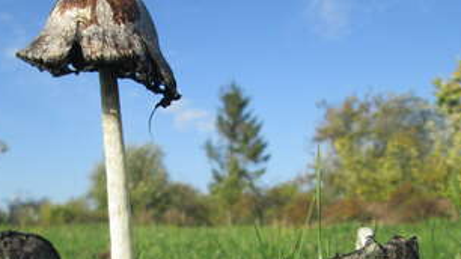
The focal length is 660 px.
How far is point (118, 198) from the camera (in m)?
0.262
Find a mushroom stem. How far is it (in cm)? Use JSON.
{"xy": [121, 256], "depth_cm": 26.4}
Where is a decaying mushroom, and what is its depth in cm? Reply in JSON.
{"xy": [134, 56], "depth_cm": 25.6}
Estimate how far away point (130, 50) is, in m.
0.254
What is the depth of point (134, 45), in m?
0.256
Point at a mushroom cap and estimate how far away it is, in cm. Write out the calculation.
Location: (103, 38)
Edges: (47, 20), (174, 76)
Size in the image = √((174 − 47)² + (76 − 20)²) = 139 px
Actual size ≈ 5.4 cm
Depth = focal length × actual size / size in the image = 660 × 5.4 / 139 = 25.6 cm
